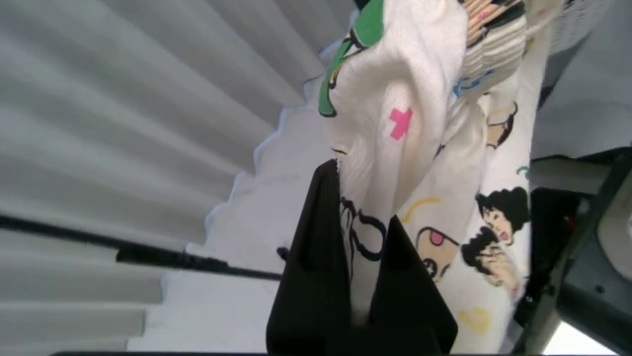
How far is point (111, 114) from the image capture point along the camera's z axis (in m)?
1.075

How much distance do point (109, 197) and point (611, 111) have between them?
5.535ft

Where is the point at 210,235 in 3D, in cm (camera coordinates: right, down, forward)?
(-49.0, 27.4, 155.9)

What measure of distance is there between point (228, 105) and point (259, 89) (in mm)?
167

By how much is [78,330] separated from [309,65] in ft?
4.917

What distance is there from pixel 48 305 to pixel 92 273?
16.7 cm

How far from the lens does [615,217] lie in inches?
11.27

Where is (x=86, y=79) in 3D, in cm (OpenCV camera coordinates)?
(-68.8, -30.3, 97.6)

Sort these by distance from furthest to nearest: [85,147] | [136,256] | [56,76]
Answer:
[85,147]
[56,76]
[136,256]

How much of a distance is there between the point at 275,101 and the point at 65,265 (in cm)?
107.9

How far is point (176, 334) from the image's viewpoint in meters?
1.448

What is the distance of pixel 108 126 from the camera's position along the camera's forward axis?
1.089m

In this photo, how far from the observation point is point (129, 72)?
1.059m

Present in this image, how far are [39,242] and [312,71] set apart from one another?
49.66 inches

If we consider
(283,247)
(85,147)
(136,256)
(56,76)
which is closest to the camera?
(136,256)

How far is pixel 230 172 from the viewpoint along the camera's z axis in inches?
60.61

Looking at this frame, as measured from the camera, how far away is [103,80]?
3.307 feet

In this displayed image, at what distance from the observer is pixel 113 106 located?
1.062 meters

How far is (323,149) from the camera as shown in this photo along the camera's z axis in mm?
1405

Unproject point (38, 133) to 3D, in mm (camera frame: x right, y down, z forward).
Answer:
(-829, -136, 968)

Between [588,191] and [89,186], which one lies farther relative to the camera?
[89,186]

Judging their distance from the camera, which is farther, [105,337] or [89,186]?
[105,337]

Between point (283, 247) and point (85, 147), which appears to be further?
point (283, 247)
